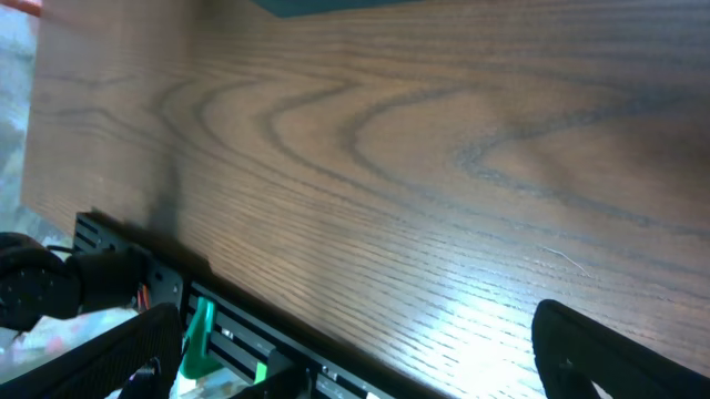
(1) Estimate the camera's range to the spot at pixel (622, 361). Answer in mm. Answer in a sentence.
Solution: The spot at pixel (622, 361) sits 64 millimetres from the camera.
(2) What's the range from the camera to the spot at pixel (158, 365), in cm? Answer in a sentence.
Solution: From where the picture was taken, the spot at pixel (158, 365) is about 8.6 centimetres away.
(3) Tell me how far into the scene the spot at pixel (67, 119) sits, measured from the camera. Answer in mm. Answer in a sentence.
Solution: From the viewpoint of this photo, the spot at pixel (67, 119) is 615 millimetres away.
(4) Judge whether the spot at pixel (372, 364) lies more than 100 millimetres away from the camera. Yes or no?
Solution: yes
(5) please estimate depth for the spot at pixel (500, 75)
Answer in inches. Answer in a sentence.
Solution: The spot at pixel (500, 75) sits 8.7 inches from the camera.
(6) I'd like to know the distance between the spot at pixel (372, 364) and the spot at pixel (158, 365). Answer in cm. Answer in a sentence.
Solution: distance from the spot at pixel (372, 364) to the spot at pixel (158, 365) is roughly 20.8 centimetres
